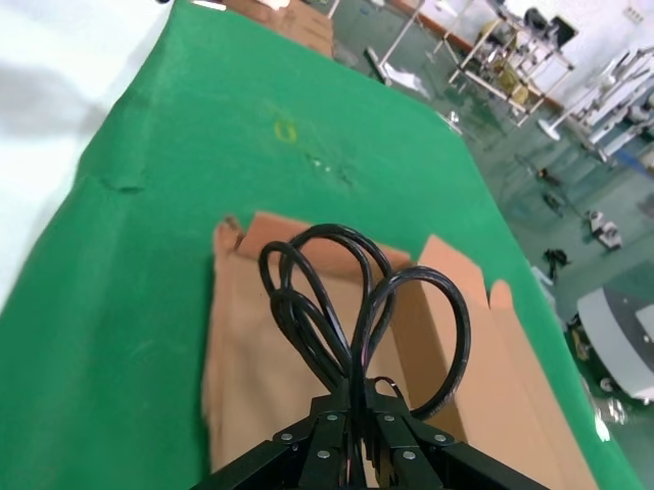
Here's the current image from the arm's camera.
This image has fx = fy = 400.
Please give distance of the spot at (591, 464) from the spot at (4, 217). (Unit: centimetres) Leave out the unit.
60.7
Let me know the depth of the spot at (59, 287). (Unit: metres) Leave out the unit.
0.275
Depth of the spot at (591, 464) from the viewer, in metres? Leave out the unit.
0.435
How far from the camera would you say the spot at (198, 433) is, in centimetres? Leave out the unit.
26.4
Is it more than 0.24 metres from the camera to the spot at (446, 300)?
yes
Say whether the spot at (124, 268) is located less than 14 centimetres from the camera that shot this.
no
